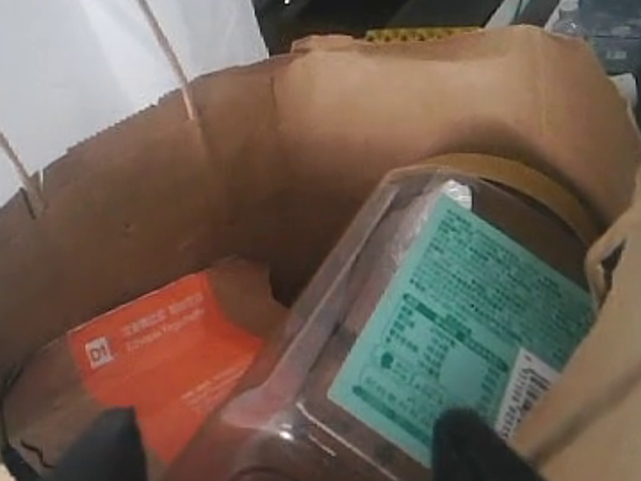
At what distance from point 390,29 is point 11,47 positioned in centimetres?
176.7

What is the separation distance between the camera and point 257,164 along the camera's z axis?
344mm

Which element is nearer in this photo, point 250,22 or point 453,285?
point 453,285

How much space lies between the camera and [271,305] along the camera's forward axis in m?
0.35

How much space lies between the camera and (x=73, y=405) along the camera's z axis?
11.18 inches

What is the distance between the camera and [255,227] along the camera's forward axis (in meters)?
0.36

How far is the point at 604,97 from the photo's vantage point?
262 millimetres

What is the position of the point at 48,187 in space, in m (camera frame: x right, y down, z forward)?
(-0.086, -0.017, 0.274)

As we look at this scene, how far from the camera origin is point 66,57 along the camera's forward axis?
0.67 metres

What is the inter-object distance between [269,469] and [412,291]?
0.06m

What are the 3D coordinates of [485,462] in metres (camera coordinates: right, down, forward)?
(0.018, 0.025, 0.100)

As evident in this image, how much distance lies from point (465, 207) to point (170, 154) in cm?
11.0

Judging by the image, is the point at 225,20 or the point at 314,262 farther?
the point at 225,20

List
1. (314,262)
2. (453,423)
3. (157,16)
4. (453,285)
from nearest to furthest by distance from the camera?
(453,423)
(453,285)
(314,262)
(157,16)

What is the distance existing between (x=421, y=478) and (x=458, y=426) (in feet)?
0.28

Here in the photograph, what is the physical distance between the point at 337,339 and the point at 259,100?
148 mm

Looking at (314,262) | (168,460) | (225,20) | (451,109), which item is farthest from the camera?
(225,20)

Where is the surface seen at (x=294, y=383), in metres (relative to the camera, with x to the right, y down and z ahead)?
(-0.006, 0.032, 0.197)

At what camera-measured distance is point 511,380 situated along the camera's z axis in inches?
8.71

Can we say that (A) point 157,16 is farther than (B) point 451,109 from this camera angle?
Yes

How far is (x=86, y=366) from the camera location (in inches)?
11.61

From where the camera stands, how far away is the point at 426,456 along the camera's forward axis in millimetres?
192

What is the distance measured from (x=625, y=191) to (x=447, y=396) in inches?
3.99
